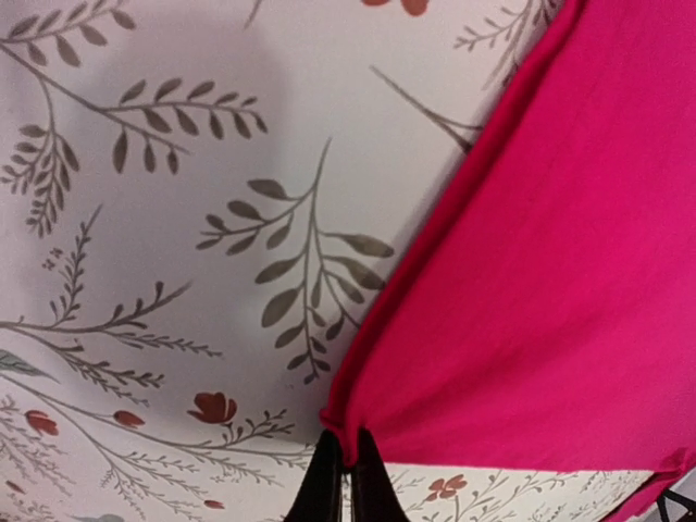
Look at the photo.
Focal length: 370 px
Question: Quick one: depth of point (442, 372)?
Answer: 0.094 m

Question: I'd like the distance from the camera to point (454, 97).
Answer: 0.067 m

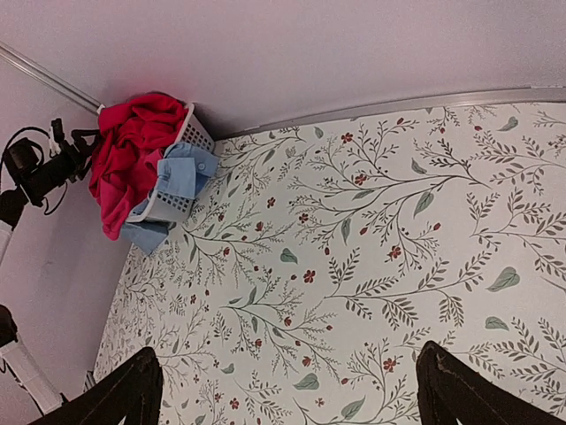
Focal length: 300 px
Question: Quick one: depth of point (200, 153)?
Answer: 0.521 m

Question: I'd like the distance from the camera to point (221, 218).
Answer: 0.520 m

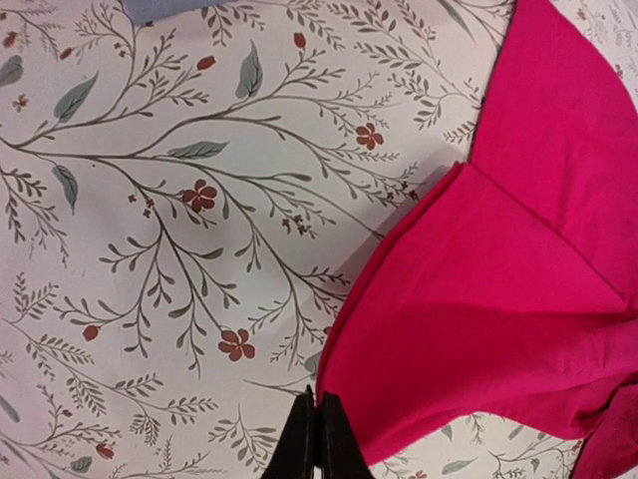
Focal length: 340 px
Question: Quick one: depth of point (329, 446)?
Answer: 0.065 m

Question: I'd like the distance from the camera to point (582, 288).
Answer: 0.203 m

